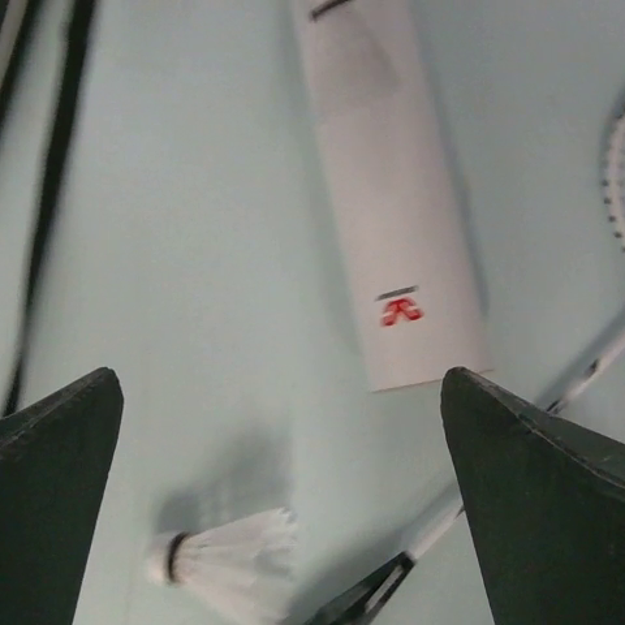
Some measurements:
Someone behind the camera is looking at the white shuttlecock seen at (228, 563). Which way should they turn their head to see the long white tube, left or right? Right.
If the long white tube had been mistakenly moved to exactly where the white shuttlecock is, which way would it need to go back in the image, right or left? Right.
